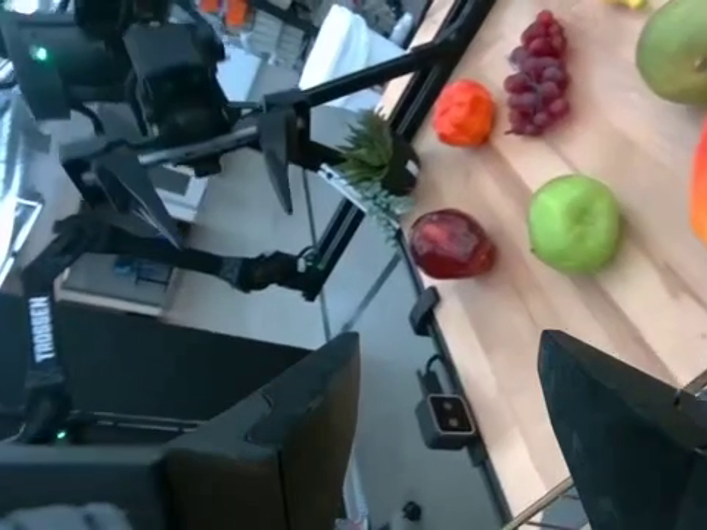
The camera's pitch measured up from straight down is 65 deg.
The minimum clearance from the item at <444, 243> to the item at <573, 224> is 10.2 cm.
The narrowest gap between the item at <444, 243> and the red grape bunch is 9.4 cm.
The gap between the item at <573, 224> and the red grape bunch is 10.8 cm.
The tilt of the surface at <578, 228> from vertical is 34 deg.
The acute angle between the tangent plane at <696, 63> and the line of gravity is 26 deg.
